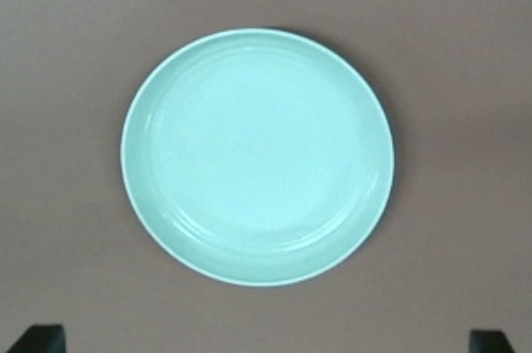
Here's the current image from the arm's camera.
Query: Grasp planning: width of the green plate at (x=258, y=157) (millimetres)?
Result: 200 mm
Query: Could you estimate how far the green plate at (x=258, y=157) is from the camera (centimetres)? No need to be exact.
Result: 52 cm
